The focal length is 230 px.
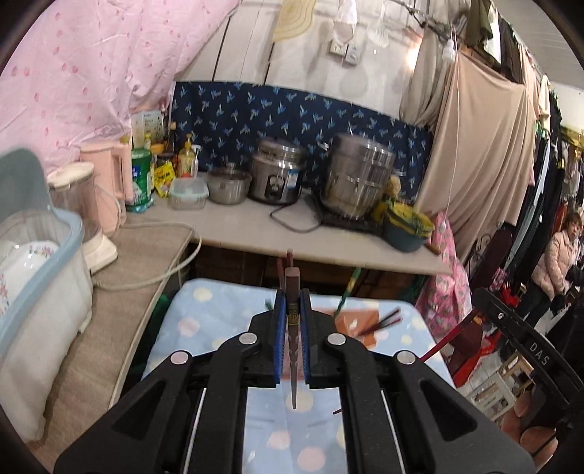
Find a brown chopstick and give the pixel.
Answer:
(293, 328)

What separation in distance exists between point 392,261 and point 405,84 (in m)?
1.100

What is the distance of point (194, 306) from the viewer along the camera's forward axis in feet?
1.515

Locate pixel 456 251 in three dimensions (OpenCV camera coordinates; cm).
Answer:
(110.2, 9.6, 122.5)

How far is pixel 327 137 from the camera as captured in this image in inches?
41.90

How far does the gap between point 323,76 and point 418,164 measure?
717 millimetres

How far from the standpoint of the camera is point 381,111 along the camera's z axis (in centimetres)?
110.5

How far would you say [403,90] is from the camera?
1.032m

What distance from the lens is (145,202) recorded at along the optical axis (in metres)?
0.668

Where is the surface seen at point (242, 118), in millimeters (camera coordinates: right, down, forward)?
(-252, -591, 995)

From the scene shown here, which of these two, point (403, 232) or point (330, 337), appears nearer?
point (330, 337)

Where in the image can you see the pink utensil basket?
[361, 328]

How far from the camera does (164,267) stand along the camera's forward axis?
45.1cm

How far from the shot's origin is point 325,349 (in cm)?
7.7

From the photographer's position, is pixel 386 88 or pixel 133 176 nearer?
pixel 133 176

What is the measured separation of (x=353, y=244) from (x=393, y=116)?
0.897 metres

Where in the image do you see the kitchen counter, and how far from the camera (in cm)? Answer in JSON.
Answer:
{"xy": [256, 233], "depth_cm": 73.3}

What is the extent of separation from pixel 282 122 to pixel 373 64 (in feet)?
2.211

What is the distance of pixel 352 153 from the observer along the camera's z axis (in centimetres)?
78.0

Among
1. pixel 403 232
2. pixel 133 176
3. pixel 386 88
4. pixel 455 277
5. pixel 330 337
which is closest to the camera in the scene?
pixel 330 337
